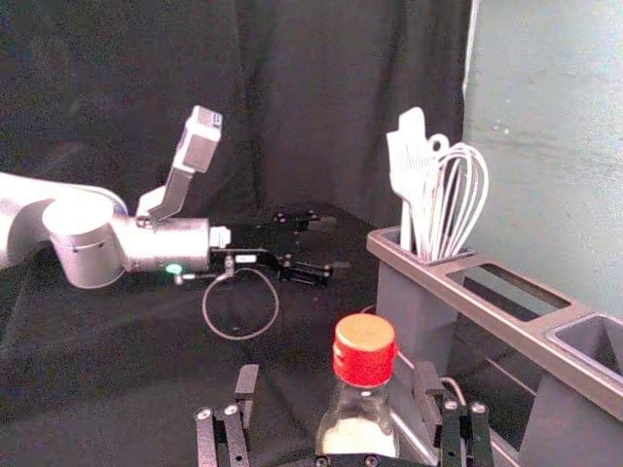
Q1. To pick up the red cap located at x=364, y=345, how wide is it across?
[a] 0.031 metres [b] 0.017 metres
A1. a

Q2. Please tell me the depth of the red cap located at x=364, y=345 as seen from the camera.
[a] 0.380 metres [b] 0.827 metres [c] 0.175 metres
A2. c

